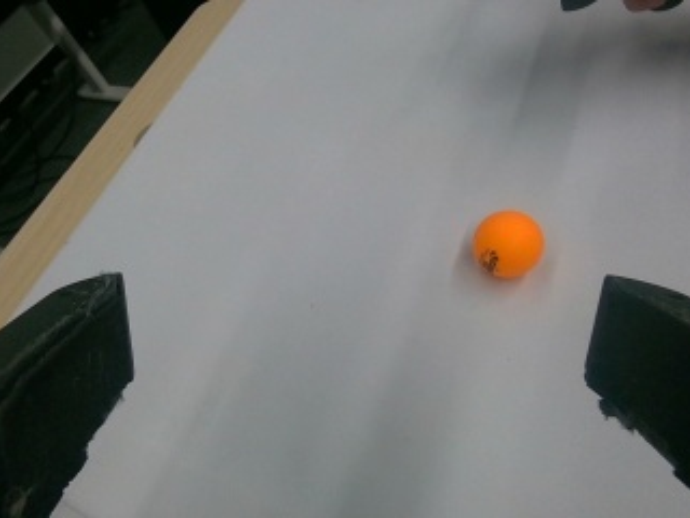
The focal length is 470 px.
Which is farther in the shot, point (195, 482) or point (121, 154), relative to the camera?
point (121, 154)

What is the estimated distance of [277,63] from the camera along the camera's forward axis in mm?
472

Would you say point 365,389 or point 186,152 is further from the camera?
point 186,152

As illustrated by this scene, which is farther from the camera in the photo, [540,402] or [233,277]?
[233,277]

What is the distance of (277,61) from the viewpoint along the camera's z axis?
1.552ft

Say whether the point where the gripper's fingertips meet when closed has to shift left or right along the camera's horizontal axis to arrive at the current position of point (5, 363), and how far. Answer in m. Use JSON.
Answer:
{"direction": "left", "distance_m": 0.044}

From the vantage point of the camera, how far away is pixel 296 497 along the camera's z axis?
10.10 inches

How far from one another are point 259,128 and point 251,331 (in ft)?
0.659

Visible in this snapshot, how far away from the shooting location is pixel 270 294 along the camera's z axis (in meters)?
0.329

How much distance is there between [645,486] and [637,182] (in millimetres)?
187

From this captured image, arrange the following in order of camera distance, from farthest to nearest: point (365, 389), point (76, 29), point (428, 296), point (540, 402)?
point (76, 29) → point (428, 296) → point (365, 389) → point (540, 402)

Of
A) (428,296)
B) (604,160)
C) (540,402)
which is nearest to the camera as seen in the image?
(540,402)

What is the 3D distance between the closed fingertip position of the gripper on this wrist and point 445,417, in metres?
0.178

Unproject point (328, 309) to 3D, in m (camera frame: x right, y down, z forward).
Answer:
(-0.011, 0.034, 0.314)

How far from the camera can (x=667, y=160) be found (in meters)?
0.319

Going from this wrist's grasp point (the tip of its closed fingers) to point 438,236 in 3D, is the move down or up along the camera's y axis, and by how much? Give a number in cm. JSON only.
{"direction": "up", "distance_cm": 2.3}

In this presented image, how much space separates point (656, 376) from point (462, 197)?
0.270 meters

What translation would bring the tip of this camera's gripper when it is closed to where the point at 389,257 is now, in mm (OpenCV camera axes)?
(27, -8, 211)

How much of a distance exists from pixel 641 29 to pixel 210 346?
416 millimetres

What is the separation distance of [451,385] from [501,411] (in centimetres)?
2.9

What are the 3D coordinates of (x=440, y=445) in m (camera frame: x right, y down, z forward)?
(0.052, 0.101, 0.257)

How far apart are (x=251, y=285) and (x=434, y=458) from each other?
167 mm

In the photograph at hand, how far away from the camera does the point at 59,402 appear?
6.2 cm

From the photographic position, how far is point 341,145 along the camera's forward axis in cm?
39.2

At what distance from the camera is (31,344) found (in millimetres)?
59

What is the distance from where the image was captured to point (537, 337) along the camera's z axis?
277 millimetres

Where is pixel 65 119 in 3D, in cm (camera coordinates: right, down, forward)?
(-107.0, -53.3, 172.2)
